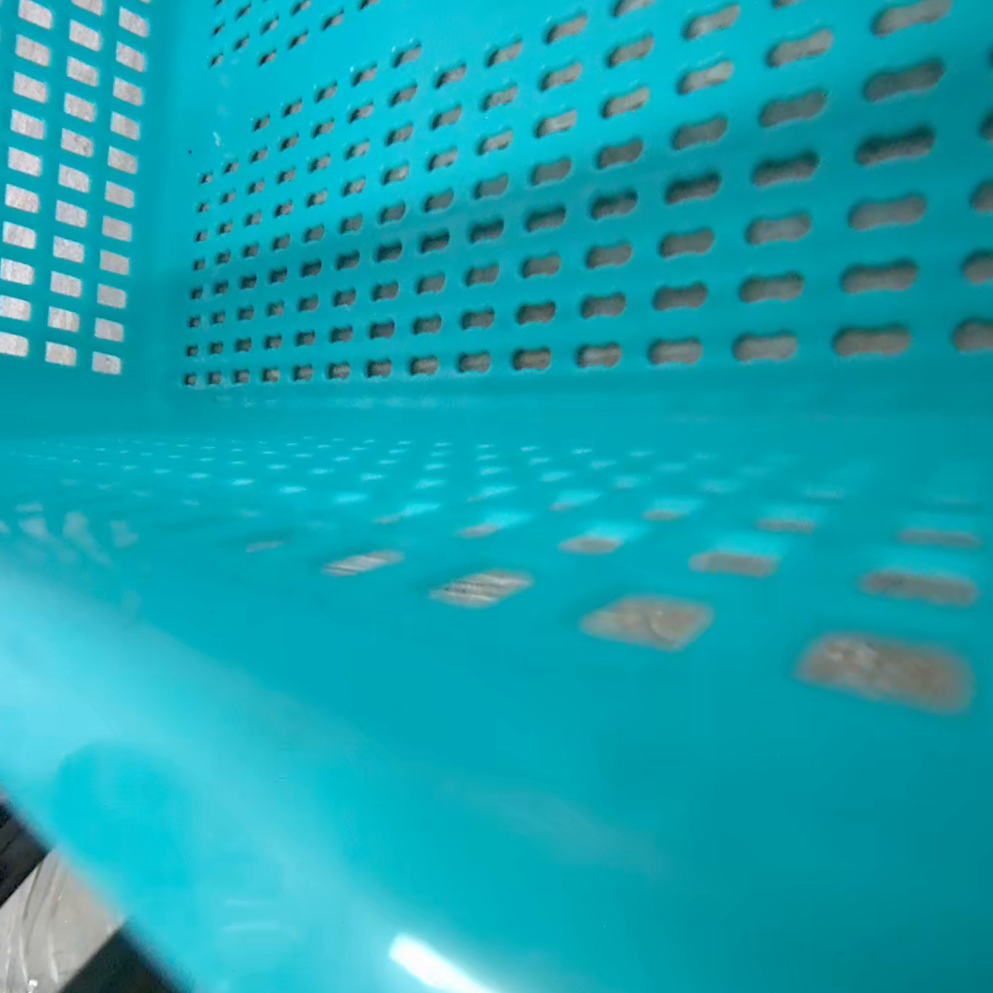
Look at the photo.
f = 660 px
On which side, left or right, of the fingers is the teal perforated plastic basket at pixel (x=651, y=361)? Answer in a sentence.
Relative to the gripper, the teal perforated plastic basket at pixel (x=651, y=361) is on the right.
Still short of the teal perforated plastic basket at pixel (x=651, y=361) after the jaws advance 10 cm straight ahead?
No.
